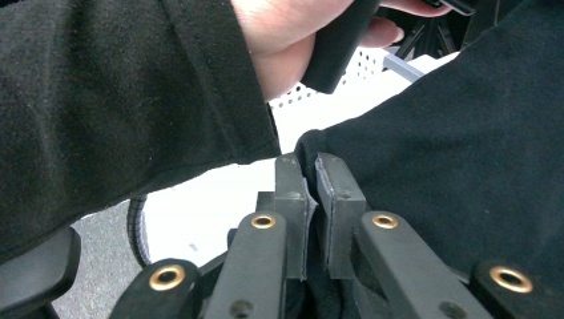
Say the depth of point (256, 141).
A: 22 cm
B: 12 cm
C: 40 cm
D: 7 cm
B: 12 cm
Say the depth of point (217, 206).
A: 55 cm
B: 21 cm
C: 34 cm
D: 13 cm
C: 34 cm
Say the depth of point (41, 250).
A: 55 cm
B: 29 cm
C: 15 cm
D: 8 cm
B: 29 cm
